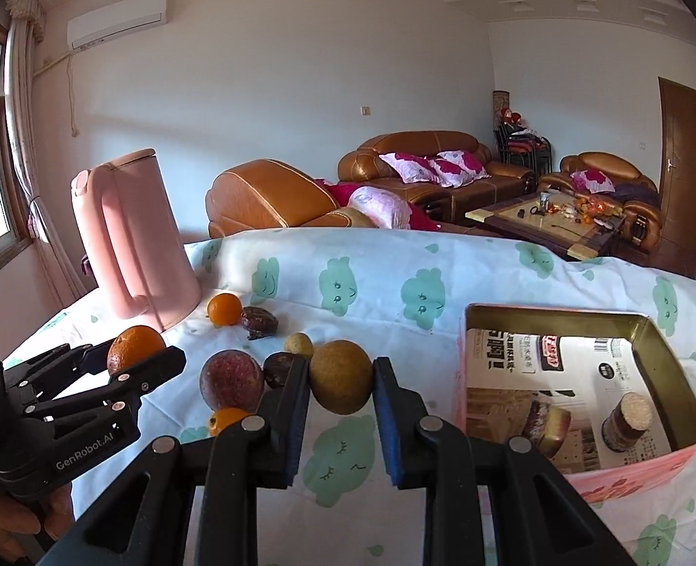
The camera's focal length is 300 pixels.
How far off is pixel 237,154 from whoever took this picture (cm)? 208.9 cm
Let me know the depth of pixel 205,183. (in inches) 80.2 in
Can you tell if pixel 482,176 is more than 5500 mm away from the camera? No
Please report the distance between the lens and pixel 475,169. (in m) 2.696 m
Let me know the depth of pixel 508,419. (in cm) 17.6 cm
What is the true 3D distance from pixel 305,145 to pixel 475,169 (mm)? 1686 mm
